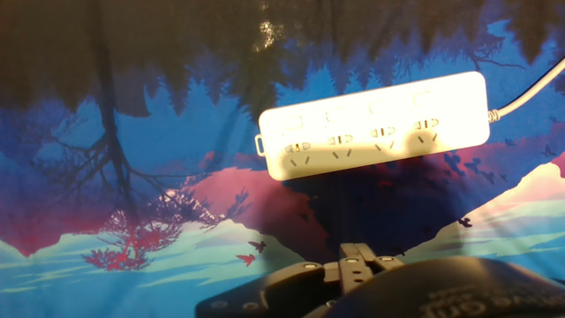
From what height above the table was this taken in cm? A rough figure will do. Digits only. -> 41
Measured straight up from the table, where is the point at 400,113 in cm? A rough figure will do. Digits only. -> 3
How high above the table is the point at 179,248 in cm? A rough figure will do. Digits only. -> 0
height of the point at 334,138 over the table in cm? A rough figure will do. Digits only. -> 3
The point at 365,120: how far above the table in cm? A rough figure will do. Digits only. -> 3
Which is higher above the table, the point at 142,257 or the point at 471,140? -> point at 471,140
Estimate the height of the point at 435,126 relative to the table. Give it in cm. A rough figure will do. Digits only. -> 3
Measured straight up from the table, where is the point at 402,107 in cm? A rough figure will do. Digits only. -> 3
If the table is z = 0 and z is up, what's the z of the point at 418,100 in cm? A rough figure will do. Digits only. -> 3
